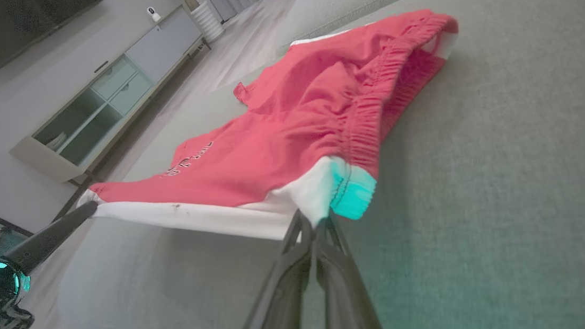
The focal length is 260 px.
### Would the spot at pixel column 321, row 218 be farther from the viewpoint than the low cabinet located at column 109, row 103? Answer yes or no.
No

### Would the spot at pixel column 75, row 219 be farther from the viewpoint than the gathered elastic waistband located at column 366, row 118? Answer yes or no.
Yes

### Would the spot at pixel column 87, row 41 be farther from the viewpoint than the spot at pixel column 576, row 40? Answer yes or no.
Yes

### Would the spot at pixel column 572, row 309 be farther from the viewpoint than the spot at pixel column 31, row 183? Answer yes or no.
No

### What distance separates the spot at pixel column 309, row 96 from the camera? Answer in a sentence.
The z-distance from the camera to the spot at pixel column 309, row 96 is 17.5 centimeters.

